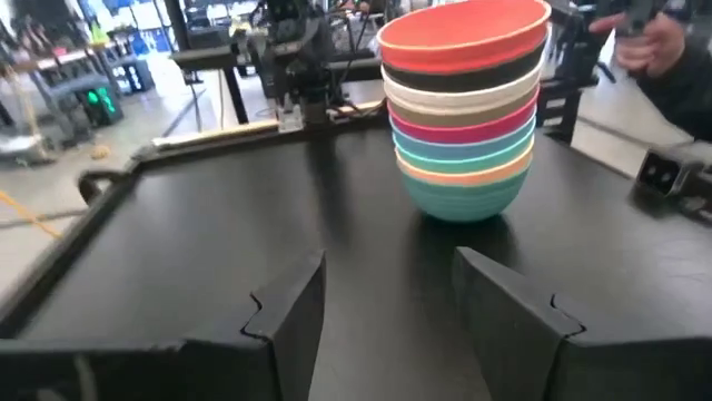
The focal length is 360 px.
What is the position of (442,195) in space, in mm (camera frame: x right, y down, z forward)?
(84, -9, 364)

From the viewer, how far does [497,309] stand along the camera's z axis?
0.258ft

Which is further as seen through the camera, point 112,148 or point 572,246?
point 112,148

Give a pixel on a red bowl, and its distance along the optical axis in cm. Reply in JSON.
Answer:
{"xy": [464, 32], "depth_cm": 37.9}

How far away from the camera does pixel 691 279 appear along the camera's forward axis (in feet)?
1.030

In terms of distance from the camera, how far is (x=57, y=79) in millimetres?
4229

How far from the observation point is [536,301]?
2.78 inches

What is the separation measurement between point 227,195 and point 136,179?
0.234m

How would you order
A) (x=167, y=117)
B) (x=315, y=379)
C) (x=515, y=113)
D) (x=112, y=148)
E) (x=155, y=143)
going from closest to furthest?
(x=315, y=379) → (x=515, y=113) → (x=155, y=143) → (x=112, y=148) → (x=167, y=117)

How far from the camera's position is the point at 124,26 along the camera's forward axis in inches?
195.53

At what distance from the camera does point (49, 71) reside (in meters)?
4.136

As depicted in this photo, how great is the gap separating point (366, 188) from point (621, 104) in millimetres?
3503

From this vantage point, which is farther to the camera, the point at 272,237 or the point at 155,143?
the point at 155,143

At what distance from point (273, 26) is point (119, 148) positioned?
3.842 metres

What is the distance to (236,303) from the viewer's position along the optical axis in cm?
36.4

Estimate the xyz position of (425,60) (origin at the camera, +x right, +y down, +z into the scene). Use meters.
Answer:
(0.054, -0.117, 0.291)

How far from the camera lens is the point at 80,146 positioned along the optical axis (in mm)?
3866

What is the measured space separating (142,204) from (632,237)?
2.196 ft
